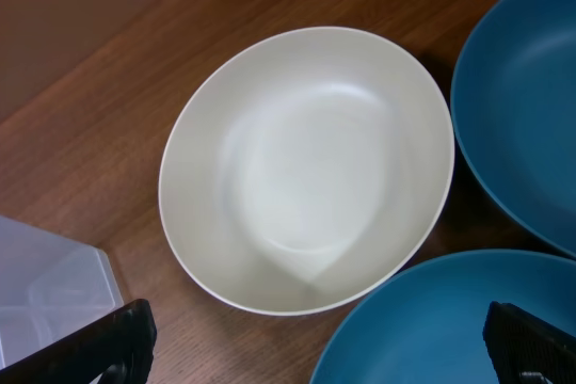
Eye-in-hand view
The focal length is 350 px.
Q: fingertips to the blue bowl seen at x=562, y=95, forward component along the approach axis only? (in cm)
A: 17.8 cm
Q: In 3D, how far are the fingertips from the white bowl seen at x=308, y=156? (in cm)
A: 19.3 cm
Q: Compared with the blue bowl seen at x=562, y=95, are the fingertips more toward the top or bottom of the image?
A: bottom
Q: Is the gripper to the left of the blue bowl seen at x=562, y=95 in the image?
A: yes
